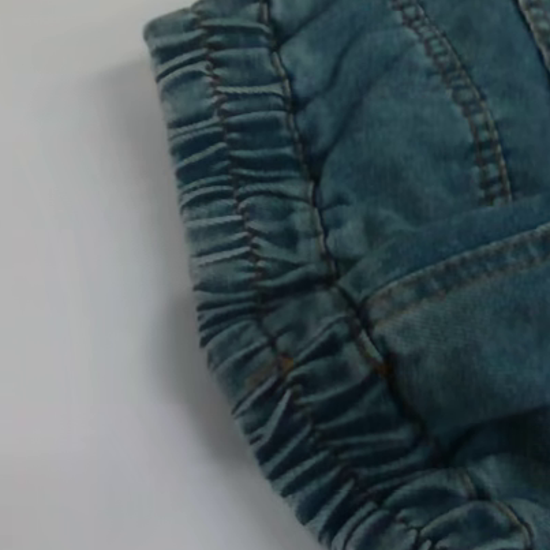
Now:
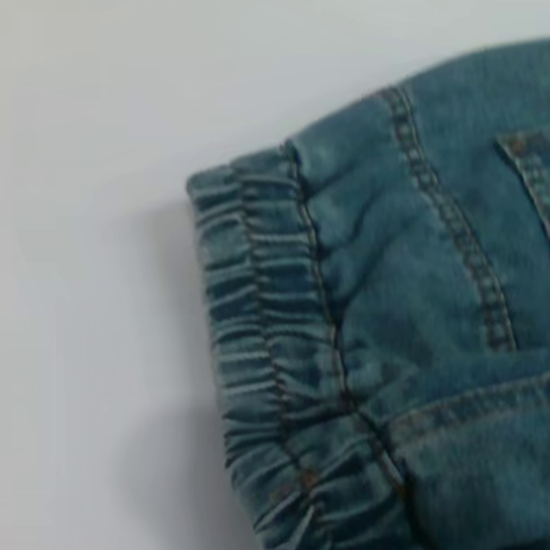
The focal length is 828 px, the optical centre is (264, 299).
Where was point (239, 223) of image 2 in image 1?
[204, 74]
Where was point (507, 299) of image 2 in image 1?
[500, 136]
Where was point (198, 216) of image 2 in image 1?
[158, 69]
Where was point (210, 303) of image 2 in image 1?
[176, 165]
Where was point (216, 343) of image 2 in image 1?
[184, 208]
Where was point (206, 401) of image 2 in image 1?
[184, 274]
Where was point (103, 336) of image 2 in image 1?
[69, 207]
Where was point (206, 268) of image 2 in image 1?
[170, 125]
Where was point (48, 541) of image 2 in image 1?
[26, 417]
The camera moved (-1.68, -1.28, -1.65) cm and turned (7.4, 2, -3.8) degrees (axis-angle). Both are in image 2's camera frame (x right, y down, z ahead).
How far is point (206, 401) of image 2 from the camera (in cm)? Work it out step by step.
In image 1: (184, 274)
Lens distortion: small
Corrected for the turn = (184, 274) rotated by (-7.4, -2, 3.8) degrees = (153, 375)
Disparity in x = 153 - 206 = -53 px
Pixels from centre = 153 - 264 = -111 px
Depth = (focal length × move right - pixels from centre × move ahead) / disparity = (828 × (-1.68) - (-111) × (-1.65)) / (-53) = (-1391.04 - 183.15) / (-53) = -1574.19 / (-53) = 29.7 cm
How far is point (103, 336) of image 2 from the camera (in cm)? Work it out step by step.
In image 1: (69, 207)
Lens distortion: small
Corrected for the turn = (69, 207) rotated by (-7.4, -2, 3.8) degrees = (43, 300)
Disparity in x = 43 - 103 = -60 px
Pixels from centre = 43 - 264 = -221 px
Depth = (focal length × move right - pixels from centre × move ahead) / disparity = (828 × (-1.68) - (-221) × (-1.65)) / (-60) = (-1391.04 - 364.65) / (-60) = -1755.69 / (-60) = 29.3 cm
